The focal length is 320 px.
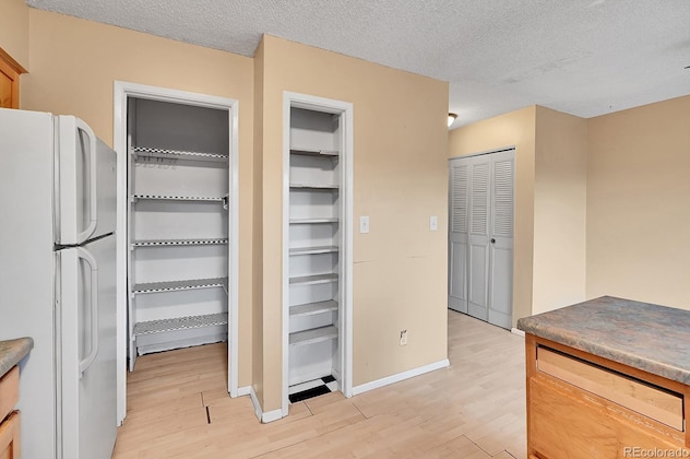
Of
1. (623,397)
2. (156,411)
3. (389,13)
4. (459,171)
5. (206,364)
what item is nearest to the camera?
(623,397)

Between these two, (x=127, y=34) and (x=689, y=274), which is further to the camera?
(x=689, y=274)

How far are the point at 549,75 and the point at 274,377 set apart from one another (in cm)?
321

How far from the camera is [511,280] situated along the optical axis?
3732 mm

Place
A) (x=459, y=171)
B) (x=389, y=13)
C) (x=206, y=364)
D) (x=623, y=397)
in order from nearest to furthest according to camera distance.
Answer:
1. (x=623, y=397)
2. (x=389, y=13)
3. (x=206, y=364)
4. (x=459, y=171)

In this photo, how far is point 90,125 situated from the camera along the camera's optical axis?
1.96m

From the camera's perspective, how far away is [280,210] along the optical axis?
215 centimetres

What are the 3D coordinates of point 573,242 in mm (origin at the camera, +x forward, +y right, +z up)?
(3814, 2690, -146)

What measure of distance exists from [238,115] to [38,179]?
4.51 feet

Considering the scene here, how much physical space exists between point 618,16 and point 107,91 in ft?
10.1

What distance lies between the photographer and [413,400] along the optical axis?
7.80ft

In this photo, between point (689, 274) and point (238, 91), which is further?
point (689, 274)

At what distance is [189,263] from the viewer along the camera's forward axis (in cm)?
320

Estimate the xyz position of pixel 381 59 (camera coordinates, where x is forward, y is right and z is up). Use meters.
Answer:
(2.41, 0.27, 1.26)

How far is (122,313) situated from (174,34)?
1814 mm

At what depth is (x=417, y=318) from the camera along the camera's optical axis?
2.74 metres

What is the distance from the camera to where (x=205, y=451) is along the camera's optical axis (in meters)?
1.84

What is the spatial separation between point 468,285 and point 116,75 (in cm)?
419

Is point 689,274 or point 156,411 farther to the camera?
point 689,274

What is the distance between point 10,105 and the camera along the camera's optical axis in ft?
5.60

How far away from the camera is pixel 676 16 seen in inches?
74.4

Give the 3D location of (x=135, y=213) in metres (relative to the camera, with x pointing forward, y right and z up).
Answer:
(3.01, -1.94, 0.15)

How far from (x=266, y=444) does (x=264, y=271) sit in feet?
3.32
